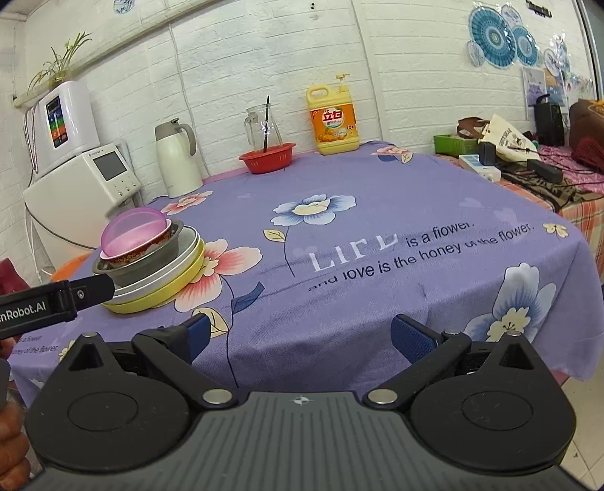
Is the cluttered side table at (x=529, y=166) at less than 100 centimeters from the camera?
yes
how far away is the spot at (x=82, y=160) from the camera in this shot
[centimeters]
65.9 centimeters
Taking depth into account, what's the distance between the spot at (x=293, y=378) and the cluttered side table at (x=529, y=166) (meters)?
0.887 meters
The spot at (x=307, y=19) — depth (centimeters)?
75.2 centimeters
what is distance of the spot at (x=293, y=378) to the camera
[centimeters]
20.2 centimeters
